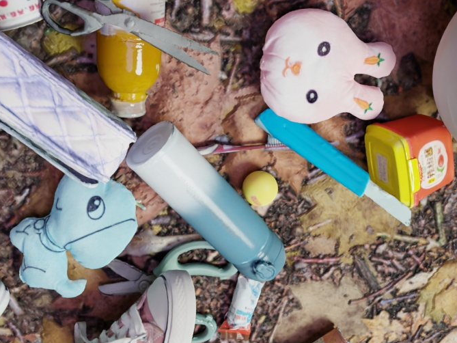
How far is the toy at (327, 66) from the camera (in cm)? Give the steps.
Opposite edges: (259, 66), (395, 66)
Actual size across the view: about 14.7 cm
Size in pixels = 395 - 259 = 136 px
Focal length: about 630 px
Depth = focal length * actual size / size in pixels = 630 * 14.7 / 136 = 68.1 cm
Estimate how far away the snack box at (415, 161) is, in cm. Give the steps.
Opposite edges: (412, 115), (412, 208)
Actual size across the view: about 10.6 cm
Size in pixels = 208 - 115 = 93 px
Depth = focal length * actual size / size in pixels = 630 * 10.6 / 93 = 71.8 cm
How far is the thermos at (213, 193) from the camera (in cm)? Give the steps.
Opposite edges: (141, 135), (279, 273)
Actual size across the view: about 21.3 cm
Size in pixels = sqrt((279 - 141)^2 + (273 - 135)^2) = 195 px
Depth = focal length * actual size / size in pixels = 630 * 21.3 / 195 = 68.8 cm
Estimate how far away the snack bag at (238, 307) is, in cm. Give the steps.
Opposite edges: (253, 280), (231, 338)
Actual size across the view: about 7.7 cm
Size in pixels = sqrt((253 - 231)^2 + (338 - 280)^2) = 62 px
Depth = focal length * actual size / size in pixels = 630 * 7.7 / 62 = 78.2 cm
